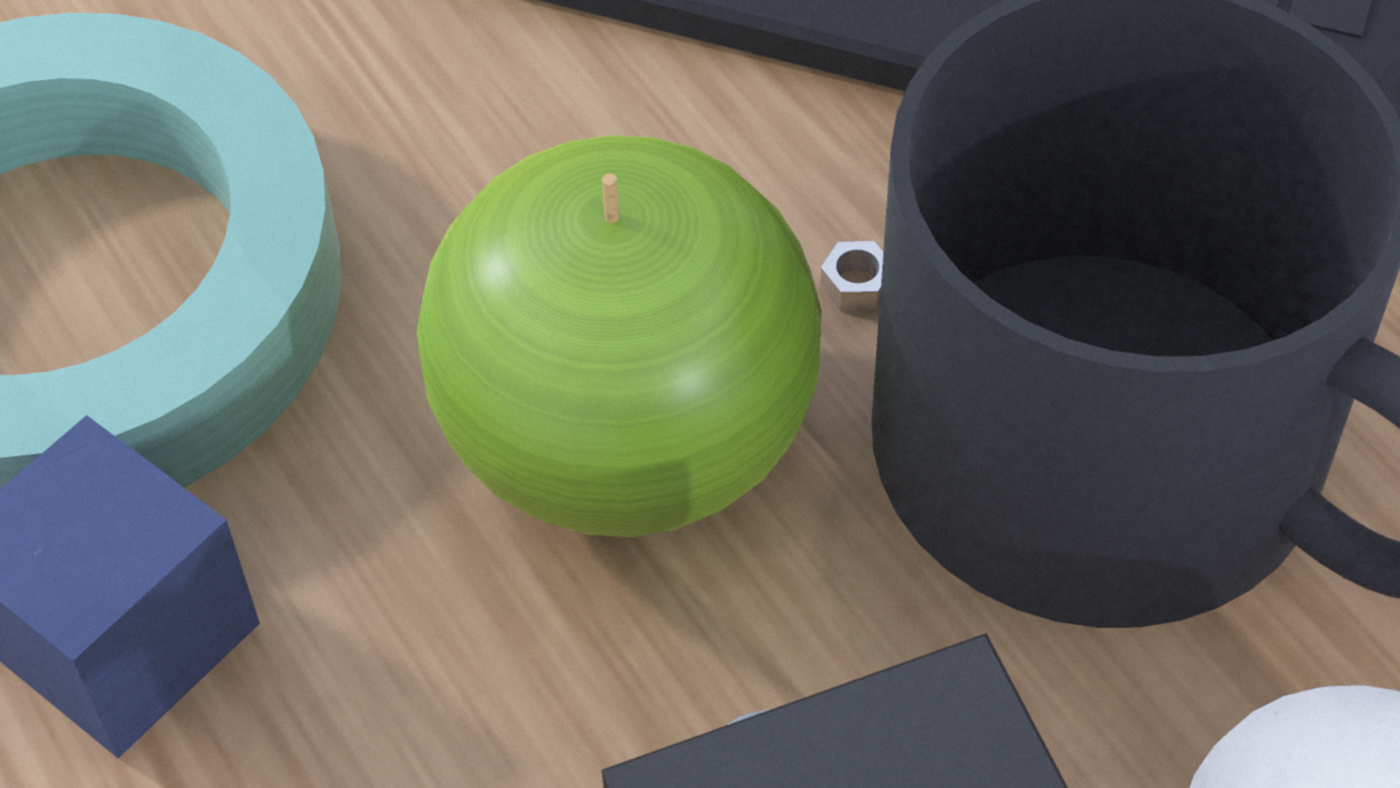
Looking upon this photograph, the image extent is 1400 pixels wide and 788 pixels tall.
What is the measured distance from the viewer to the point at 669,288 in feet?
1.369

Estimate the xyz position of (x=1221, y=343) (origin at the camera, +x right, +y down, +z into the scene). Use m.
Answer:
(0.104, -0.010, 0.485)

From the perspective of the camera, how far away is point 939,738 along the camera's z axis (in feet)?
1.180

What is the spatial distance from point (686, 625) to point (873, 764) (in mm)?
102

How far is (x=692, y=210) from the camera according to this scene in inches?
16.78

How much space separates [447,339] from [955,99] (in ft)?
0.331

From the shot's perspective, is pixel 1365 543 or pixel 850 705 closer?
pixel 850 705

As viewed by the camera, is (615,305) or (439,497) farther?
(439,497)

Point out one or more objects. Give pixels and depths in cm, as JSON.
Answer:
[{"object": "block", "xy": [114, 585], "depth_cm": 42.0}]

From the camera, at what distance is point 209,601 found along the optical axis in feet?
1.434

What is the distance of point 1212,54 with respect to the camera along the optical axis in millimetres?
445

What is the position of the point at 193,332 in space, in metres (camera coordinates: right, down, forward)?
(-0.097, -0.012, 0.466)

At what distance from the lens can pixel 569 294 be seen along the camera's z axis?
417mm

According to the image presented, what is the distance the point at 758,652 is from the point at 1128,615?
68 millimetres

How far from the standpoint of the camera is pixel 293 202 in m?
0.484

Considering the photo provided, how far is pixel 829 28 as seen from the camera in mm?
526

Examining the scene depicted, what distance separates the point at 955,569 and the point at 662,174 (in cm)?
9.4

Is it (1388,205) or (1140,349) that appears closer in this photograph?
(1388,205)
